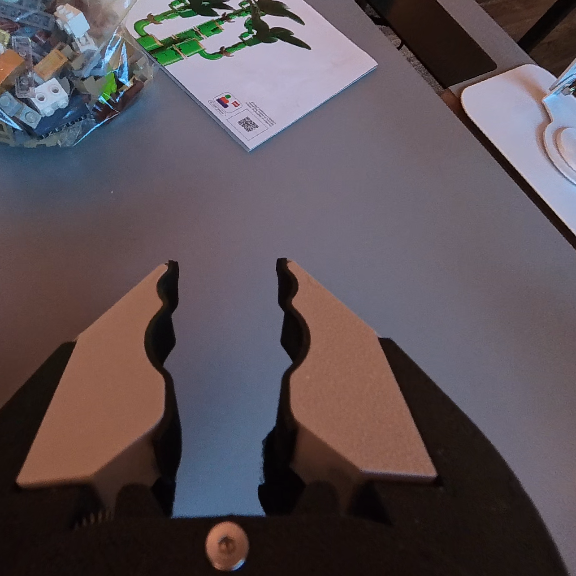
Tell me how far into the scene the white instruction booklet located at <249, 50> sits, measured from the camera. In centimeters, please. Tell me briefly. Answer: Roughly 29.6cm.
whats closer to the camera point <334, 7> or point <535, 389>
Answer in a sentence. Answer: That would be point <535, 389>.
Which has more distance from the camera: point <472, 203> or point <17, 462>? Answer in a sentence. Answer: My answer is point <472, 203>.
camera to point <360, 192> distance pls
In centimeters, please. Tell me briefly. Answer: 28.0cm from the camera.
So is point <269, 321> further from the camera than 9.9cm, would you say? True or false? Answer: true
depth of point <52, 470>
In centimeters, please. Tell me briefly. Answer: 5.7cm.
